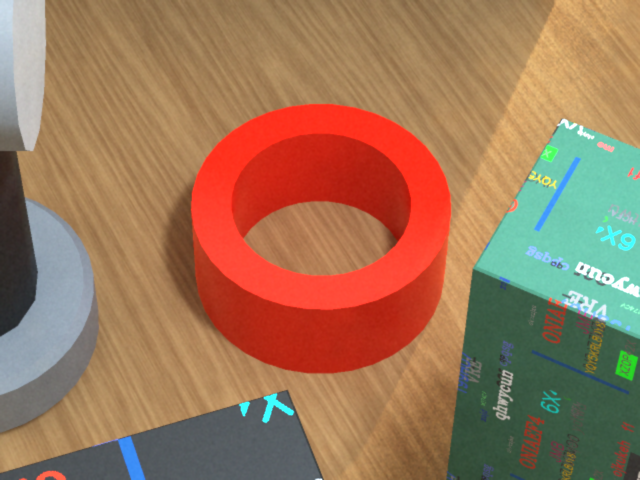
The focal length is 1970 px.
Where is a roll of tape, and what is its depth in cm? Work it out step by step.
Pixel: (323, 171)
Opposite edges: (321, 104), (321, 373)
Apparent span = 373 − 104 = 269 px
Physical span ≈ 11.9 cm
Distance from the camera = focal length × physical span ÷ apparent span = 1970 × 11.9 ÷ 269 = 87.1 cm
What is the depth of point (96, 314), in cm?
83.5
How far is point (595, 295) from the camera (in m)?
0.605
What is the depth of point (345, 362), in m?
0.832
